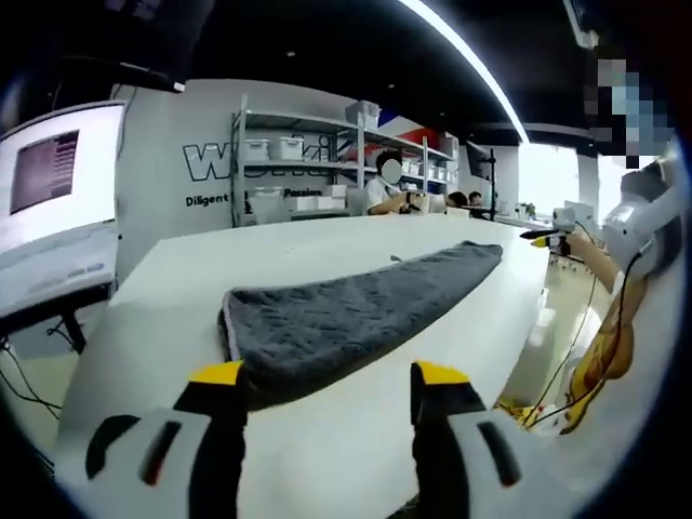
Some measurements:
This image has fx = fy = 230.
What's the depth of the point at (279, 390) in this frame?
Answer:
16.2 cm.
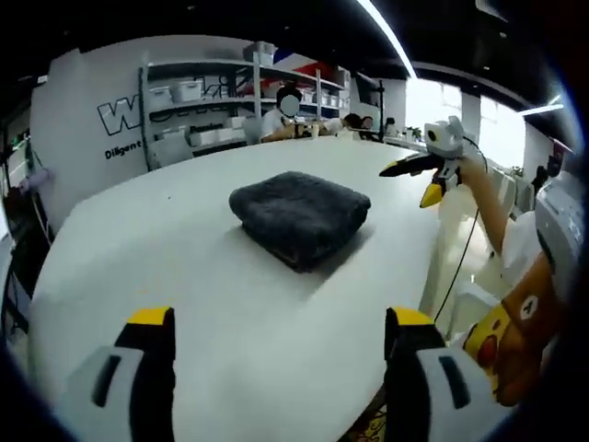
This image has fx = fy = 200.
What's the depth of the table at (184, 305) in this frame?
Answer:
19.8 cm.
